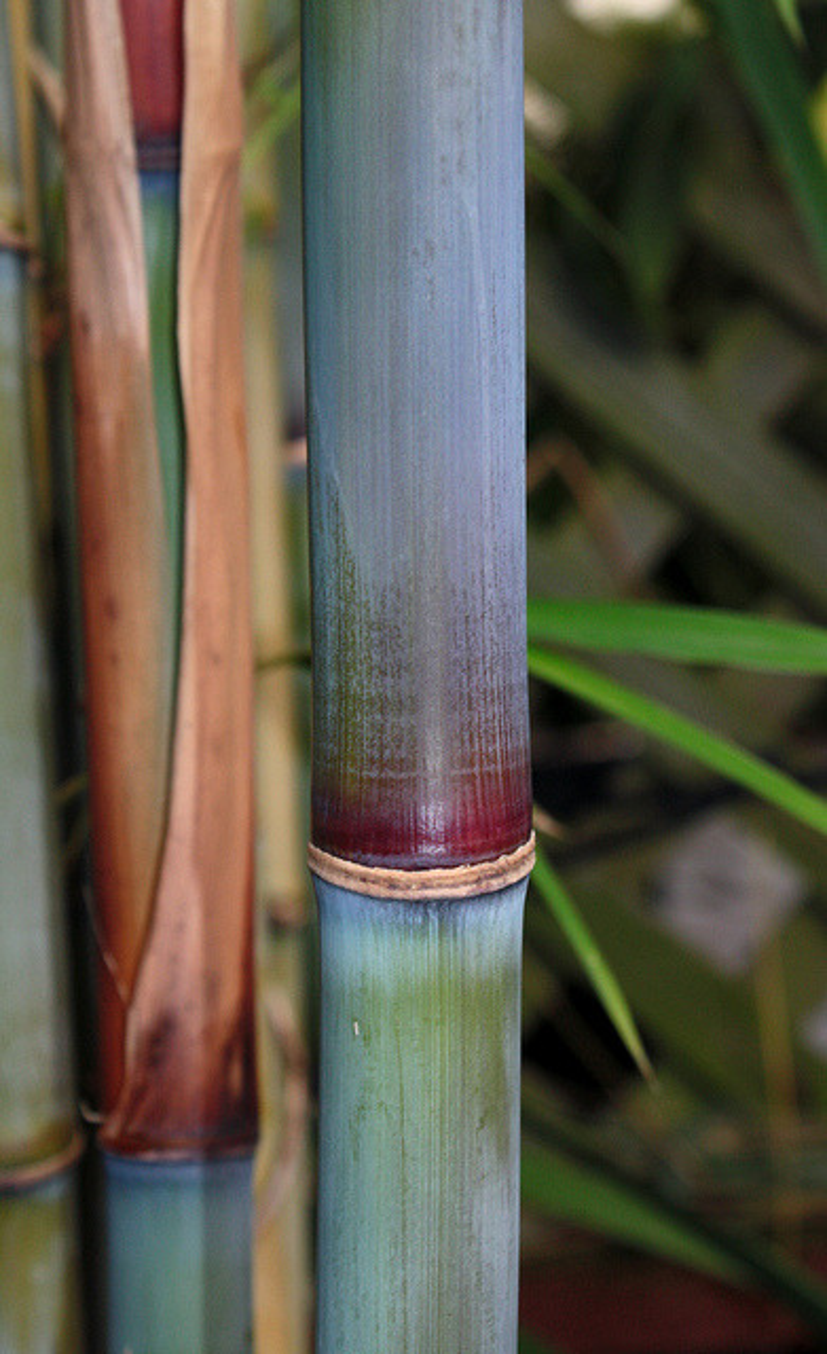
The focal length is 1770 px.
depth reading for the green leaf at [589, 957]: 0.320 metres
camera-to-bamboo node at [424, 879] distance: 0.261 metres
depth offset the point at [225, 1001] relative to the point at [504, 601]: 0.039 metres
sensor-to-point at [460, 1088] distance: 0.264 metres
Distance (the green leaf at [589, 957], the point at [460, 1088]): 0.062 metres
